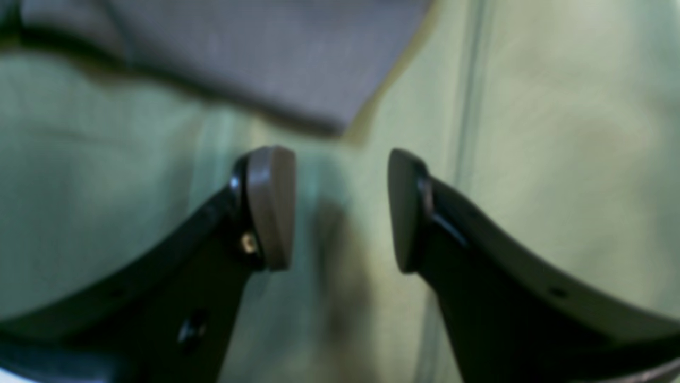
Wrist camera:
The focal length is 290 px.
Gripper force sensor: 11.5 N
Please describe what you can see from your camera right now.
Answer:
Two dark gripper fingers reach in from the bottom of the view, with a gap between them. Beyond them, a dark grey piece of what looks like cloth comes to a corner, lying on a pale greenish, creased surface. The picture is rather blurry.
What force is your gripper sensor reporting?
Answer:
11.5 N
I want to know how far pixel 472,55 is from the point seen at 276,64.
Answer:
10.8 centimeters.
Does the point seen at 276,64 fall at a range of less than 7.4 centimeters from the camera? Yes or no?
Answer:
No.
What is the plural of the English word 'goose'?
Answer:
Geese
Estimate the extra distance from the camera to pixel 464,22 compared with pixel 516,254.
Answer:
10.1 centimeters.
What's the depth of pixel 169,58 in this frame?
Answer:
13.8 centimeters.
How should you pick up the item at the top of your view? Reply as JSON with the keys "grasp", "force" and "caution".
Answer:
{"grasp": "pinch the corner that points toward the gripper", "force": "gentle but firm", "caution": "avoid pinching the sheet underneath as well"}
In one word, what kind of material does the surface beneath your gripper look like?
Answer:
Fabric
